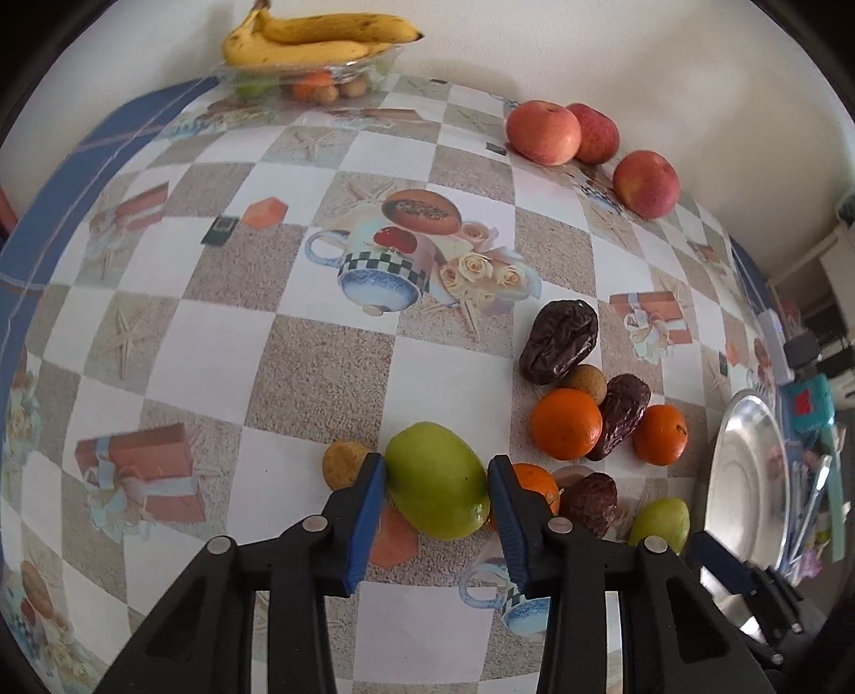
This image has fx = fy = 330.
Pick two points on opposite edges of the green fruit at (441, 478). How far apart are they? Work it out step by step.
Actual size: about 3.8 cm
Edge pixels: (397, 508), (476, 455)
Apparent size = sqrt((476 - 397)^2 + (508 - 455)^2) = 95 px
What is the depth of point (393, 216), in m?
0.192
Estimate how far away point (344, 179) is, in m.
0.194
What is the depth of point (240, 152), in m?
0.185
